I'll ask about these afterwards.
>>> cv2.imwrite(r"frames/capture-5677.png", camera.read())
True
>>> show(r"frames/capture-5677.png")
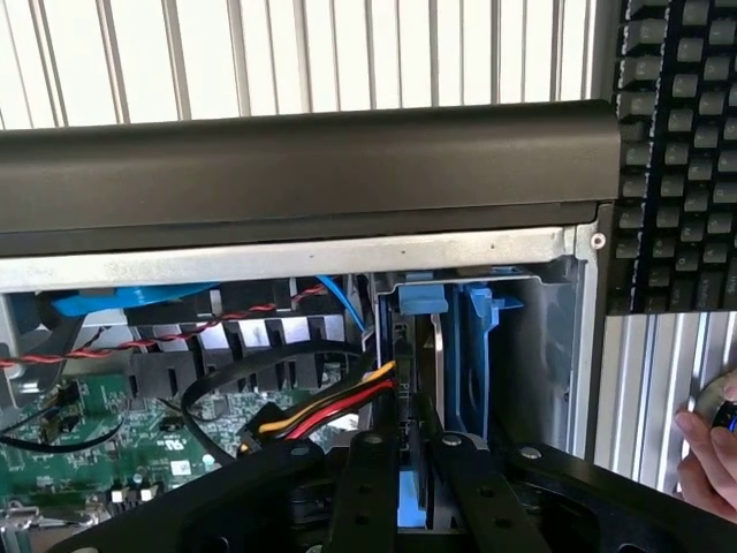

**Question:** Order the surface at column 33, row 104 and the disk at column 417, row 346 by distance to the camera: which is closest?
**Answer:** The disk at column 417, row 346.

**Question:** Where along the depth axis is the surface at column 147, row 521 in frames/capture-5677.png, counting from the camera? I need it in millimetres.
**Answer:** 76 millimetres.

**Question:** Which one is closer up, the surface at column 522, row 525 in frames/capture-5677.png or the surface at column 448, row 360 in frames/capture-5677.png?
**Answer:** The surface at column 522, row 525 in frames/capture-5677.png.

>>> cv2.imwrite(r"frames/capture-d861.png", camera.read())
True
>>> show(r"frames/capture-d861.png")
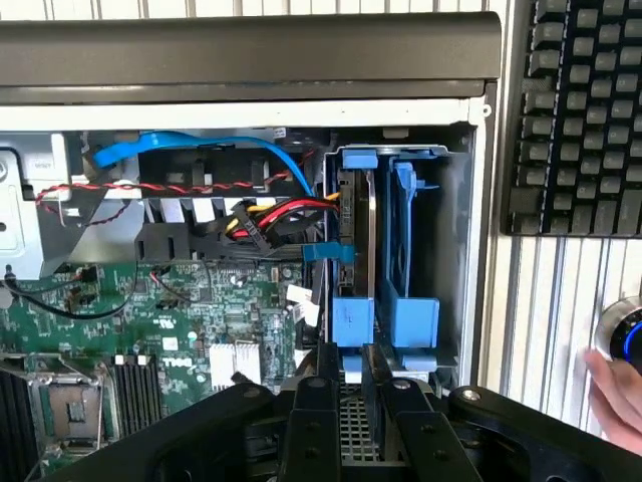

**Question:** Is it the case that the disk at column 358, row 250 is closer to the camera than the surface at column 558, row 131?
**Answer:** Yes.

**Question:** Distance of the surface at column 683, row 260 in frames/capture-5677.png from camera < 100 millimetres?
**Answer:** No.

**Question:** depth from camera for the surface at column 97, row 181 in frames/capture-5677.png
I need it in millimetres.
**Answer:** 133 millimetres.

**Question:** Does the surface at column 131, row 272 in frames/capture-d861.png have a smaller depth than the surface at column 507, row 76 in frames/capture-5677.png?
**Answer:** No.

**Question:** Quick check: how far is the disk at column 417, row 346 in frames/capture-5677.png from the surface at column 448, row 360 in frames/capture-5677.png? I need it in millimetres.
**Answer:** 47 millimetres.

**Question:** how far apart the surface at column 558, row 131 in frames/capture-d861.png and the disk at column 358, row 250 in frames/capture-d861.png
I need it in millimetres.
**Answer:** 214 millimetres.

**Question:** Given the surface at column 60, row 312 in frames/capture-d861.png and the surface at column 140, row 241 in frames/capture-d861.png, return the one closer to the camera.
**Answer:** The surface at column 140, row 241 in frames/capture-d861.png.

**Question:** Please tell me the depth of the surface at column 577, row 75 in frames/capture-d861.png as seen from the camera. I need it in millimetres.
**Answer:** 294 millimetres.

